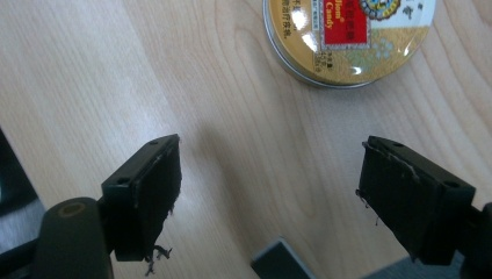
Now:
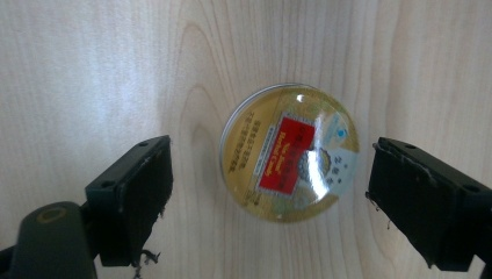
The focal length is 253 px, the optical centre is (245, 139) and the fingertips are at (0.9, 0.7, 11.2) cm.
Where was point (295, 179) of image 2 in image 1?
[364, 22]
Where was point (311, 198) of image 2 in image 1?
[393, 39]
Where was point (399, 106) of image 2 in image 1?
out of view
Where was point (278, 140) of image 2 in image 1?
out of view
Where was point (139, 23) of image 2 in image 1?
out of view
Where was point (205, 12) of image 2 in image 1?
out of view
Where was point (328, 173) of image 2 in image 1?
[402, 2]
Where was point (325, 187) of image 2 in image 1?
[405, 20]
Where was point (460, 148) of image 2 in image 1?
out of view
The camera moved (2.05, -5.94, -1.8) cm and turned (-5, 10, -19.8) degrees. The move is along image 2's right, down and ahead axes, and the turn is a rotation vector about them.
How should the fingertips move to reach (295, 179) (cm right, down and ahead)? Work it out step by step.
In image 1: (364, 22)
Lens distortion: small
Without the rotation = (364, 22) rotated by (5, -10, 19.8) degrees = (352, 44)
Disparity in y = 44 − 179 = -135 px
Pixels from centre = 44 − 139 = -95 px
Depth = (focal length × move down − pixels from centre × move ahead) ÷ disparity = (253 × (-5.94) − (-95) × (-1.8)) ÷ (-135) = (-1502.82 − 171) ÷ (-135) = -1673.82 ÷ (-135) = 12.4 cm
Right of the camera = (x − centre x) × depth ÷ focal length = (295 − 245) × 12.4 ÷ 253 = 2.5 cm
Down from the camera = (y − centre y) × depth ÷ focal length = (179 − 139) × 12.4 ÷ 253 = 2.0 cm
Offset = (right, down, depth) − fingertips = (2.5, 2.0, 12.4) − (0.9, 0.7, 11.2) = (1.6, 1.3, 1.2) cm
If I closed now, would that point be between the fingertips? maybe
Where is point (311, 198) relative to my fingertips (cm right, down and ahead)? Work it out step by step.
In image 1: (393, 39)
Lens distortion: small
Without the rotation = (393, 39) rotated by (5, -10, 19.8) degrees = (369, 70)
Disparity in y = 70 − 198 = -128 px
Pixels from centre = 70 − 139 = -69 px
Depth = (focal length × move down − pixels from centre × move ahead) ÷ disparity = (253 × (-5.94) − (-69) × (-1.8)) ÷ (-128) = (-1502.82 − 124.2) ÷ (-128) = -1627.02 ÷ (-128) = 12.7 cm
Right of the camera = (x − centre x) × depth ÷ focal length = (311 − 245) × 12.7 ÷ 253 = 3.3 cm
Down from the camera = (y − centre y) × depth ÷ focal length = (198 − 139) × 12.7 ÷ 253 = 3.0 cm
Offset = (right, down, depth) − fingertips = (3.3, 3.0, 12.7) − (0.9, 0.7, 11.2) = (2.4, 2.3, 1.5) cm
If I closed now, would that point be between the fingertips? no
